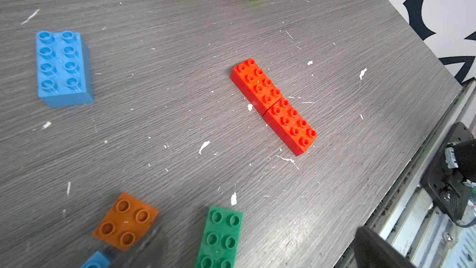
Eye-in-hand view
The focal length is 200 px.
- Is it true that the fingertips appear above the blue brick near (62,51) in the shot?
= no
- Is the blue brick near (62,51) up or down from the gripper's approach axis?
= up
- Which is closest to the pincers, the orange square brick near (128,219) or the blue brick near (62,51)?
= orange square brick
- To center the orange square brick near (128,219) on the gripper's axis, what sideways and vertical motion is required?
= left 9.9 cm and down 4.0 cm
